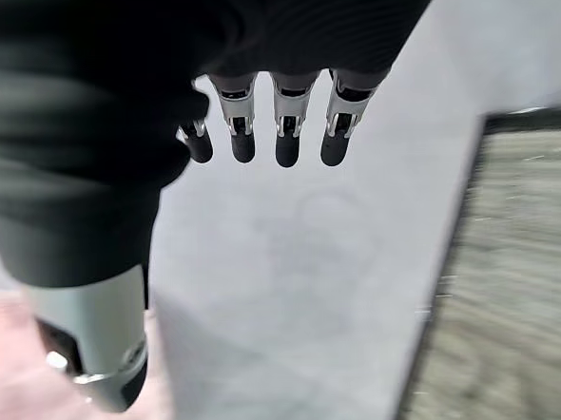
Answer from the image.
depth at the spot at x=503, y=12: 450 mm
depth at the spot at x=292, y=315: 416 mm
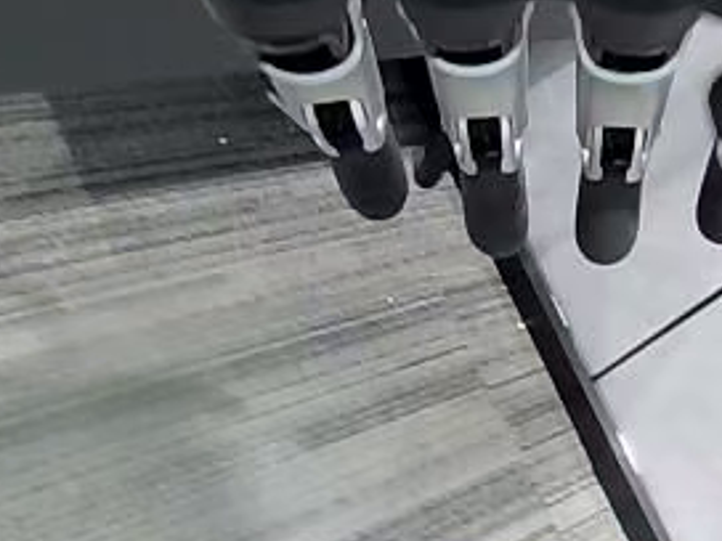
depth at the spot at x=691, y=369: 615 mm
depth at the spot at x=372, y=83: 146 mm
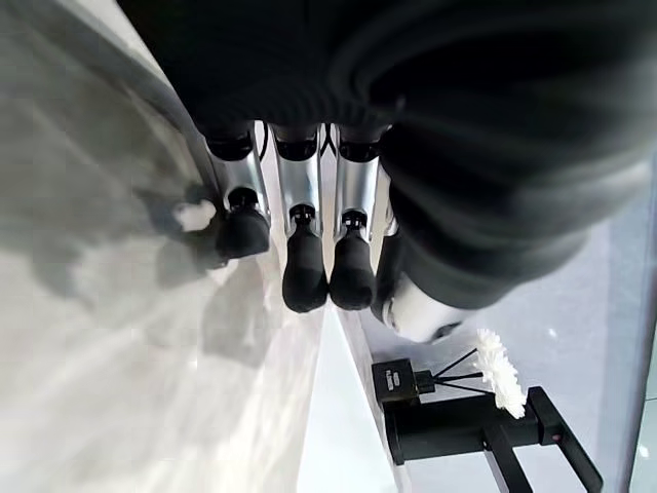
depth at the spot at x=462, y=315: 89 mm
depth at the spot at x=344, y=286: 116 mm
